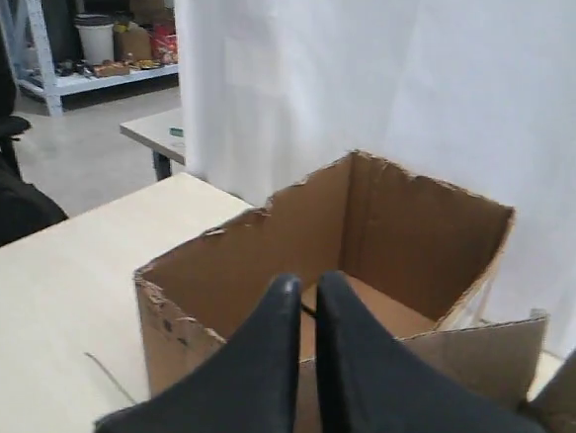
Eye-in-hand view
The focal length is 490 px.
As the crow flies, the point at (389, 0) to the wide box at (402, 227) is 11 in.
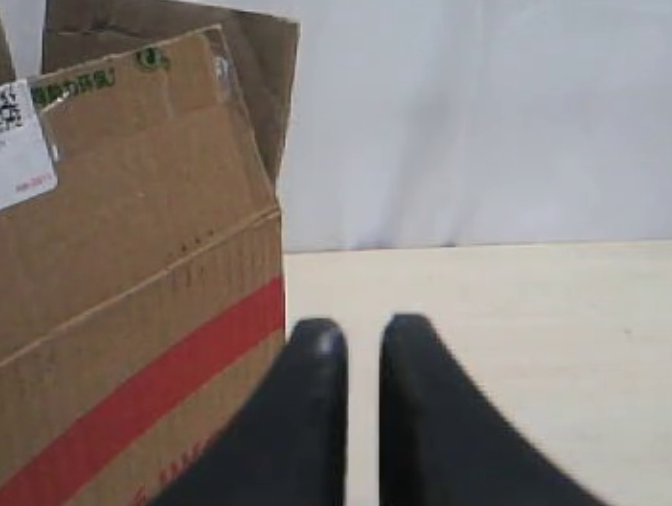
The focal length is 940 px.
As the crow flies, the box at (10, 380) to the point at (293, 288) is 17 in.
